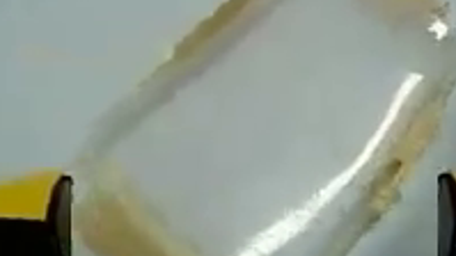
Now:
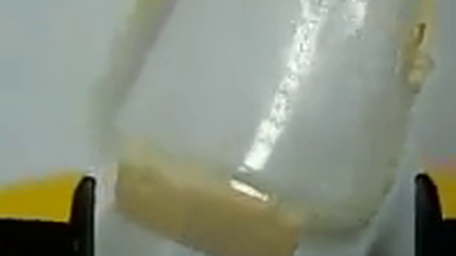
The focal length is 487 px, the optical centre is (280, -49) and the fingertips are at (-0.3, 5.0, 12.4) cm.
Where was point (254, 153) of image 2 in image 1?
[207, 219]
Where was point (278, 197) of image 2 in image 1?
out of view
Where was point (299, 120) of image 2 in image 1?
[258, 207]
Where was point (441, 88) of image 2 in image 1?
[400, 222]
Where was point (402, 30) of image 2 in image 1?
[380, 162]
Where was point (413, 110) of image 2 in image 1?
[368, 233]
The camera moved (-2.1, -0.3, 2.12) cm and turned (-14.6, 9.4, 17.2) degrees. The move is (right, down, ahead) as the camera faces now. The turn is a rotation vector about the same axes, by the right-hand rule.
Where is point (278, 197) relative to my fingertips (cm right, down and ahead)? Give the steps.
Same point in image 1: out of view, so can't triangulate
Depth by eye ≈ 15.0 cm
Right of the camera ≈ -0.1 cm
Down from the camera ≈ 8.4 cm
Offset = (right, down, depth) - fingertips = (-0.1, 8.4, 15.0) - (-0.3, 5.0, 12.4) = (0.2, 3.4, 2.6) cm
Would closing now pinch that exact spot? no
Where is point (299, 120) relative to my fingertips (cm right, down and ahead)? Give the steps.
Same point in image 1: (258, 207)
Lens distortion: too large to triangulate
Depth by eye ≈ 16.7 cm
Right of the camera ≈ 0.7 cm
Down from the camera ≈ 6.0 cm
Offset = (right, down, depth) - fingertips = (0.7, 6.0, 16.7) - (-0.3, 5.0, 12.4) = (1.0, 1.0, 4.3) cm
Would closing now pinch that exact spot? no
